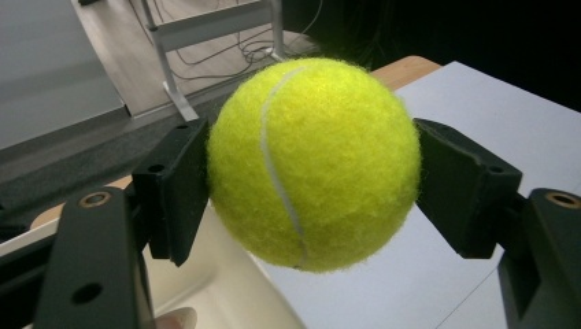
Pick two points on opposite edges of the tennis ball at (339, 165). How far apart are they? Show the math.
Actual size ≈ 6.6 cm
Edge pixels: (208, 165), (419, 165)
Size in pixels = 419 − 208 = 211 px
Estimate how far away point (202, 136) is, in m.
0.099
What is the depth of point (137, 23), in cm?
267.4
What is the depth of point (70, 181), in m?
1.324
